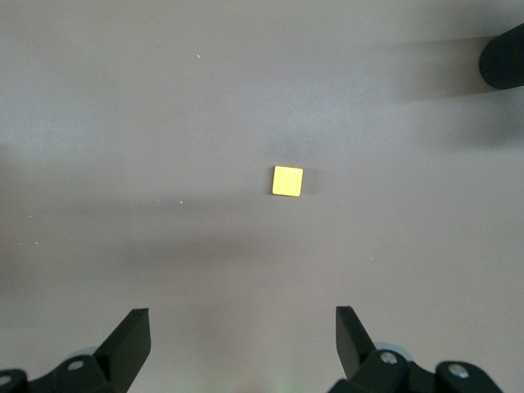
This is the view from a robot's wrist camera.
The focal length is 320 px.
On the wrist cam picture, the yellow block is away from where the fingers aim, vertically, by 43 millimetres up.
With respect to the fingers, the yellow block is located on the right.
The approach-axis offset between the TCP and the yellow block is 417 millimetres.
